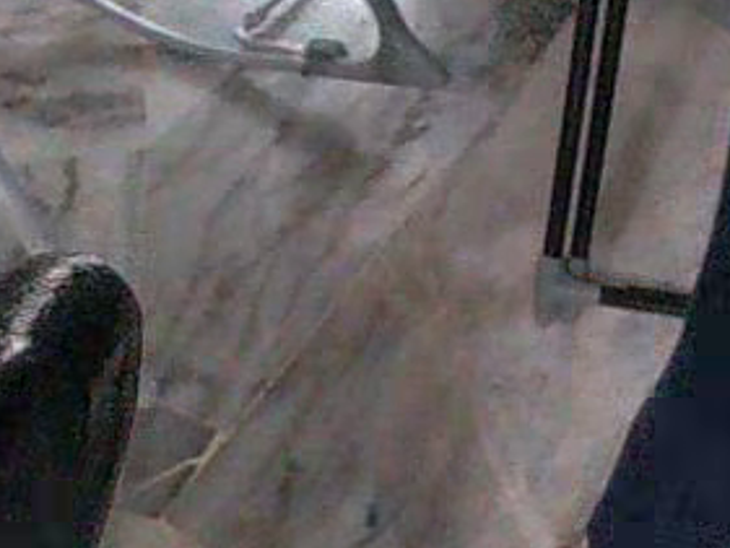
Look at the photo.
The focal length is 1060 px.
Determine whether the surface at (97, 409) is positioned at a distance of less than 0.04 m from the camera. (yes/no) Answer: no
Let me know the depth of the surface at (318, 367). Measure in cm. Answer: 87.8 cm
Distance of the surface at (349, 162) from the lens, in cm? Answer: 103.1 cm
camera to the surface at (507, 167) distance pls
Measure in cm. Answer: 102.3 cm
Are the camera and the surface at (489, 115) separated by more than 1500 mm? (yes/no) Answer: no
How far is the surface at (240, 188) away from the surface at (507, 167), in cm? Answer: 25.8 cm
